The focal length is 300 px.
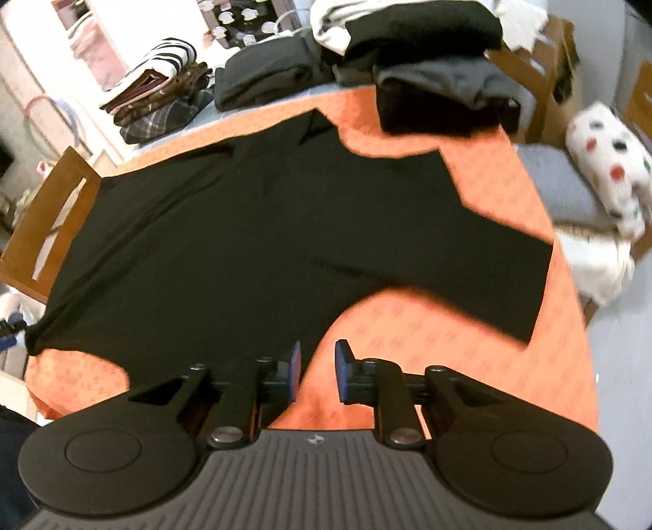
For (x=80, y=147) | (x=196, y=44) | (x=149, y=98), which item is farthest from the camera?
(x=80, y=147)

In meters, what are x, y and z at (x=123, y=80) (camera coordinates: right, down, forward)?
(-0.449, -0.447, 0.489)

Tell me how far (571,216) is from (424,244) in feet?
1.974

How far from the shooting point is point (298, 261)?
29.9 cm

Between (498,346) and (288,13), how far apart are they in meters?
1.025

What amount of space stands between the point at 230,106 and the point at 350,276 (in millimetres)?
485

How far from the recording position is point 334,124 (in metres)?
0.402

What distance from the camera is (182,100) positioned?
1.799 ft

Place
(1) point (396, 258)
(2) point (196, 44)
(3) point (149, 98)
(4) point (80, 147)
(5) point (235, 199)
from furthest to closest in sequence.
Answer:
(4) point (80, 147) → (2) point (196, 44) → (3) point (149, 98) → (5) point (235, 199) → (1) point (396, 258)

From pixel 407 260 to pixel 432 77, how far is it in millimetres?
225

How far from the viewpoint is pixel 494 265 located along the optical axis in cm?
23.5

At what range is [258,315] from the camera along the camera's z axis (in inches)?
11.01

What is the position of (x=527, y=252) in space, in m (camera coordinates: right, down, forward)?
(0.193, -0.019, 0.229)

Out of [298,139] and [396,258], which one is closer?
[396,258]

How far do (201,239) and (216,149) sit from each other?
18.2cm

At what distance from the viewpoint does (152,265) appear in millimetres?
362

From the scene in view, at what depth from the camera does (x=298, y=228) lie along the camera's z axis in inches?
12.62

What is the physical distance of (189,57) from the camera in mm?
541

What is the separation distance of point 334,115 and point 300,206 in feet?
0.692

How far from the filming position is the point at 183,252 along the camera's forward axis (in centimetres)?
35.6

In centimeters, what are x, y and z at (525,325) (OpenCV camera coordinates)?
(17.3, 4.3, 20.5)

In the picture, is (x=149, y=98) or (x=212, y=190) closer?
(x=212, y=190)

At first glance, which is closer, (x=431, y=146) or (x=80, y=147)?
(x=431, y=146)
